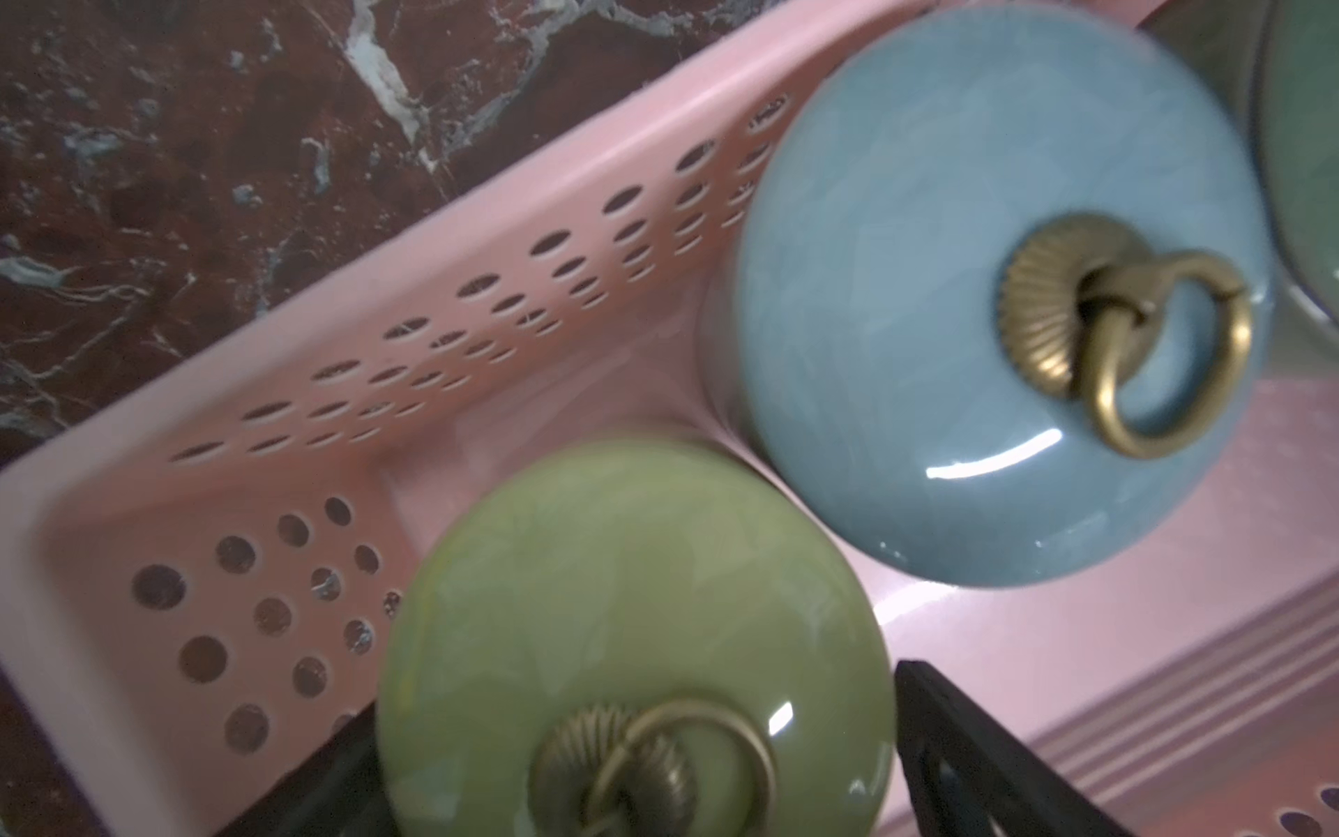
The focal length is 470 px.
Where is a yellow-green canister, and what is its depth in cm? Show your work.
Position in the image: (624, 579)
Edges: (390, 637), (883, 637)
Span in the image = 883 - 390 = 493 px
Physical span ~ 7.1 cm
Depth = focal length * physical span / span in the image = 470 * 7.1 / 493 = 6.8 cm
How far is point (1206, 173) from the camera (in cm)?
6.3
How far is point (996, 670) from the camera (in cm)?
16.2
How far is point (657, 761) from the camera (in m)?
0.06
